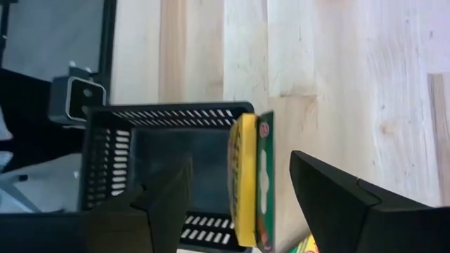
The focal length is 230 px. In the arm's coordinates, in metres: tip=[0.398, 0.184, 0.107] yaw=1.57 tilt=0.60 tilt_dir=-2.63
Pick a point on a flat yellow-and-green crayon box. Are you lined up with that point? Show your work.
Flat yellow-and-green crayon box: pixel (250, 178)
Where the gripper would land if lowered vertically: (253, 165)
Offset right in the picture: about -0.002 m
Offset up in the picture: about -0.007 m
Picture right, in the arm's axes = (cos(yaw), sin(yaw)) = (cos(1.57), sin(1.57)) = (0.001, 1.000)
Picture up, in the arm's axes = (-sin(yaw), cos(yaw)) = (-1.000, 0.001)
Move = offset right * picture right + offset up * picture up = -0.002 * (0.001, 1.000) + (-0.007) * (-1.000, 0.001) = (0.007, -0.002) m
Target = tip + move = (0.398, 0.184) + (0.007, -0.002) = (0.405, 0.182) m
Distance to move = sqrt(0.007^2 + (-0.002)^2) = 0.007 m
Lined up (within 0.02 m)? 0.007 < 0.02, so yes
